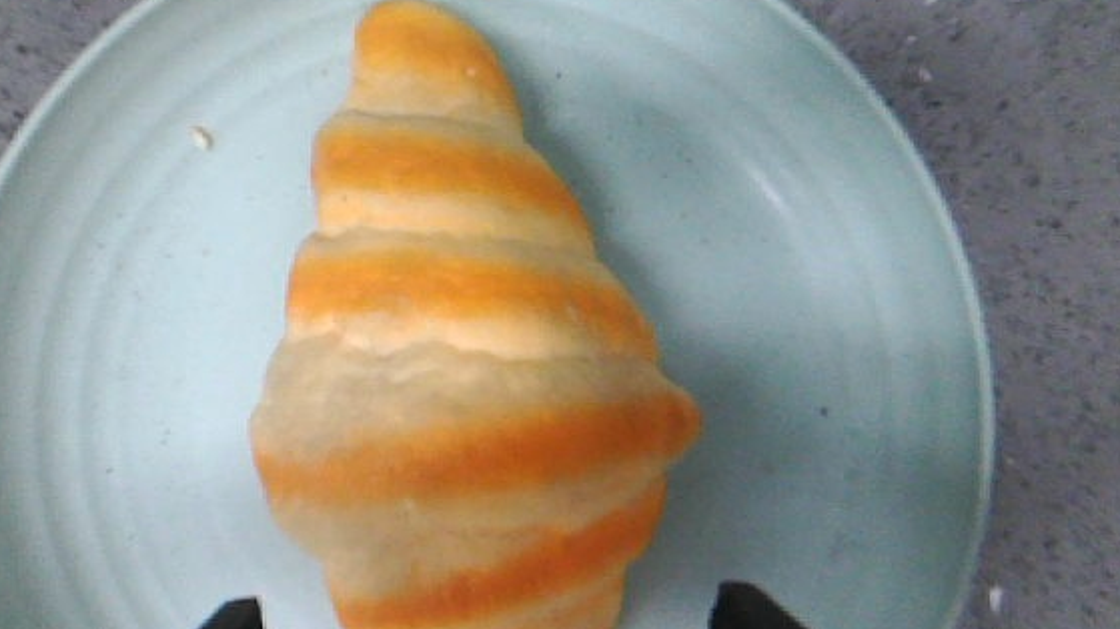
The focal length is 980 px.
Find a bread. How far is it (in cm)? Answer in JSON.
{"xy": [471, 423], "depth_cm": 16.0}
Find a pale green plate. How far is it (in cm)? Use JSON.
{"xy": [768, 213], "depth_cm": 21.1}
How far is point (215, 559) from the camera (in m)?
0.200
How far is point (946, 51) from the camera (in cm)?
22.6
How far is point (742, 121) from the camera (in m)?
0.208
